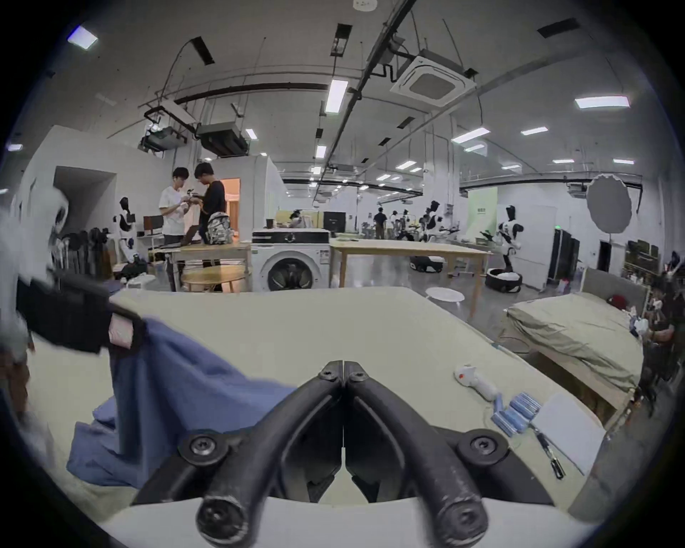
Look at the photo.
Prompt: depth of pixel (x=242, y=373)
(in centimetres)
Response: 40.3 centimetres

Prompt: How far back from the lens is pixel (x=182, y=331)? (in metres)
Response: 0.522 metres

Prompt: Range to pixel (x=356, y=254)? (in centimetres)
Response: 155.6 centimetres

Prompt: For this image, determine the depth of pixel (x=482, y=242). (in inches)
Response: 153.4 inches

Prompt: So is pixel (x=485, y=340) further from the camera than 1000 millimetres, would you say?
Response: no

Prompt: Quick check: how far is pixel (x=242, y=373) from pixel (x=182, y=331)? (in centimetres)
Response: 32.5 centimetres

